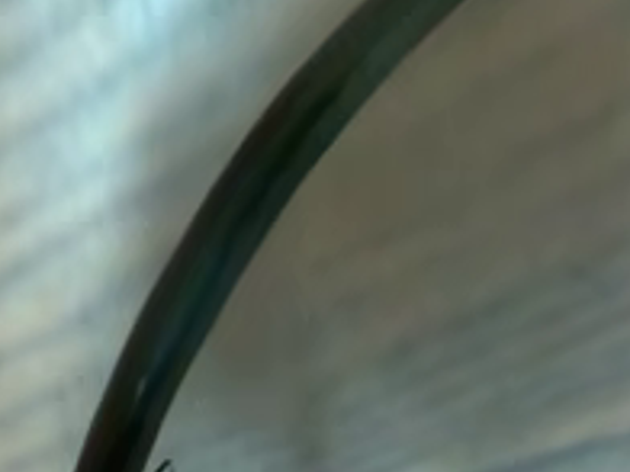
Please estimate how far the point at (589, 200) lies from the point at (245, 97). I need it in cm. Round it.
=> Roughly 5 centimetres
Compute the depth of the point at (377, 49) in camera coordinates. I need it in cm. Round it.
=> Roughly 16 centimetres
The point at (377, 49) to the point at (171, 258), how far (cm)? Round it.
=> Roughly 4 centimetres
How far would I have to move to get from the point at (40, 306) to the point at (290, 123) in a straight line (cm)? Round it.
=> Roughly 5 centimetres
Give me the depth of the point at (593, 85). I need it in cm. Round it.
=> Roughly 16 centimetres
